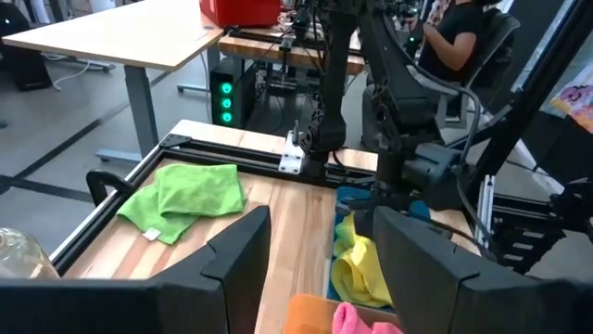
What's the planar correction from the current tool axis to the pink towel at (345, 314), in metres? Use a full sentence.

The sideways and vertical offset from the gripper's axis to the pink towel at (345, 314) is 0.051 metres to the right and 0.263 metres down.

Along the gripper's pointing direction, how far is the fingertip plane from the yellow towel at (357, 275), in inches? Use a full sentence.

The gripper's remaining advance to be level with the yellow towel at (357, 275) is 11.1 inches.

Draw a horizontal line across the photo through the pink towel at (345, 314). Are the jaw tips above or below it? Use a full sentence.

In the photo, the jaw tips are above the pink towel at (345, 314).

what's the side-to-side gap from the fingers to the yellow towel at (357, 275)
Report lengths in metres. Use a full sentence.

To line the gripper up with the yellow towel at (357, 275), it needs to move 0.079 metres to the right.

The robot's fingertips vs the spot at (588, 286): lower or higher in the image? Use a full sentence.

In the image, the robot's fingertips appear higher than the spot at (588, 286).

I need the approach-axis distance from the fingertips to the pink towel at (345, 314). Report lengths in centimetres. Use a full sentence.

The approach depth from the fingertips to the pink towel at (345, 314) is about 21.4 centimetres.

